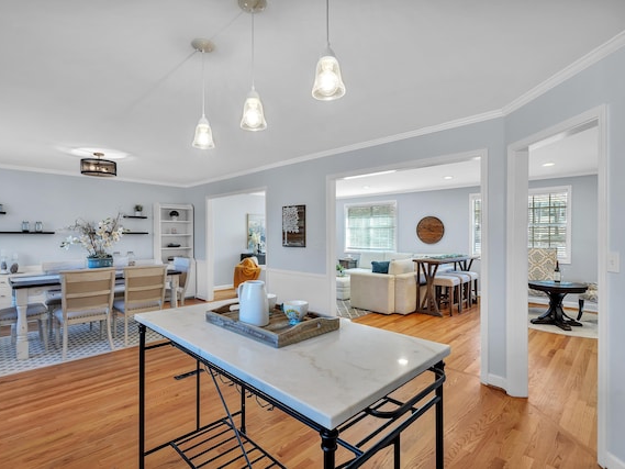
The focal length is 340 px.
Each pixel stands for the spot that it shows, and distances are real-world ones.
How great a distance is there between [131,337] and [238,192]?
8.66 feet

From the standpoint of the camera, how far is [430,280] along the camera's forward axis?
5.57m

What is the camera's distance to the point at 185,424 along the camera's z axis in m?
2.30

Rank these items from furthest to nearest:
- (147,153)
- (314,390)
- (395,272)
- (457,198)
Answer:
(457,198)
(395,272)
(147,153)
(314,390)

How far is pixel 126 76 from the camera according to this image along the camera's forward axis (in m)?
2.16

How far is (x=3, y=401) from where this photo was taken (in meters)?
2.55

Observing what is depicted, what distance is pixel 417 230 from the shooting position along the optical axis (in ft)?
26.2

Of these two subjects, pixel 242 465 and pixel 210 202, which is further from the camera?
pixel 210 202

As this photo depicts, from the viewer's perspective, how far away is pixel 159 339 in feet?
13.5

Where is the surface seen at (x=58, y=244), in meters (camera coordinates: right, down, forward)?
(-4.08, 0.16, 5.29)

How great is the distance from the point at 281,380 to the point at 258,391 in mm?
104

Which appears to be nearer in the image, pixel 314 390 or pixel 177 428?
pixel 314 390

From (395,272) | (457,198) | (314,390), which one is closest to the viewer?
(314,390)

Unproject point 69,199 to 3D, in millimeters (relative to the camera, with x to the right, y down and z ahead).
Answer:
(-3984, -576, 5403)

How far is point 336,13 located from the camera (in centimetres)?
159

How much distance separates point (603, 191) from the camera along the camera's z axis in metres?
1.94

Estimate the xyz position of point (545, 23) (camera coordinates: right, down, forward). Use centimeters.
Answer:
(115, -104, 172)

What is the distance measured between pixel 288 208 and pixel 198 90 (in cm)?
240

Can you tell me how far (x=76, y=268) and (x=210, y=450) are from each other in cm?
368

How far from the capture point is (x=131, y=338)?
4068mm

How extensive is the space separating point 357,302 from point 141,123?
425 centimetres

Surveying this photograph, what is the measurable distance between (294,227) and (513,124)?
271cm

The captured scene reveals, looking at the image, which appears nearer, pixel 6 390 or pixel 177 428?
pixel 177 428
